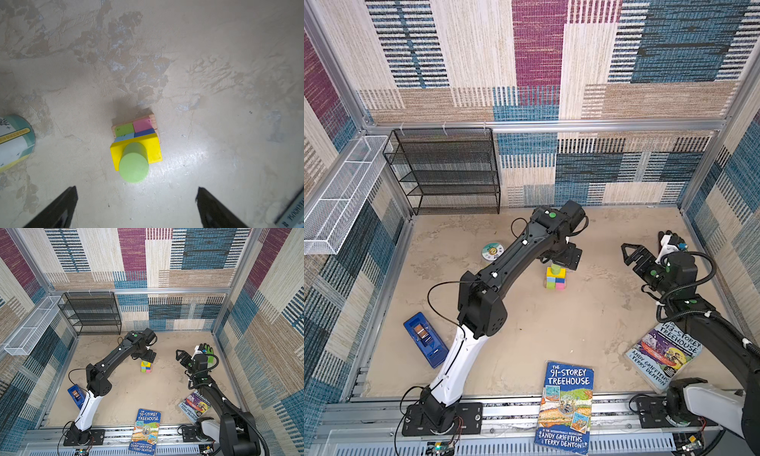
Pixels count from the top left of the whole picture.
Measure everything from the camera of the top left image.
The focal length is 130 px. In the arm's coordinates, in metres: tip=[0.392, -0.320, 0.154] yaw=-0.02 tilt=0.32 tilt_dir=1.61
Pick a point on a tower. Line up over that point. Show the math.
Tower: at (135, 146)
Where the gripper would land: (136, 158)
Gap right in the picture ≈ -0.001 m
Gap up in the picture ≈ 0.005 m
Picture right, in the arm's axes = (cos(yaw), sin(yaw)) = (cos(-0.02), sin(-0.02)) = (1.000, -0.020)
Picture up, in the arm's axes = (-sin(yaw), cos(yaw)) = (0.020, 1.000)
Move = gap right · picture right + gap up · picture up = -0.001 · (1.000, -0.020) + 0.005 · (0.020, 1.000) = (-0.001, 0.005) m
New position = tip + move = (0.392, -0.320) + (-0.001, 0.005) = (0.391, -0.315) m
Length of the move = √((-0.001)² + 0.005²) = 0.005 m
Already lined up (within 0.02 m)? 0.005 < 0.02, so yes
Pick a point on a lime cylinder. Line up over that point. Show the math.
Lime cylinder: at (134, 165)
Where the gripper would land: (136, 158)
Gap right in the picture ≈ -0.002 m
Gap up in the picture ≈ -0.007 m
Picture right, in the arm's axes = (cos(yaw), sin(yaw)) = (cos(-0.02), sin(-0.02)) = (1.000, -0.020)
Picture up, in the arm's axes = (-sin(yaw), cos(yaw)) = (0.020, 1.000)
Move = gap right · picture right + gap up · picture up = -0.002 · (1.000, -0.020) + (-0.007) · (0.020, 1.000) = (-0.002, -0.007) m
New position = tip + move = (0.392, -0.320) + (-0.002, -0.007) = (0.390, -0.327) m
Length of the move = √((-0.002)² + (-0.007)²) = 0.007 m
Already lined up (within 0.02 m)? 0.007 < 0.02, so yes
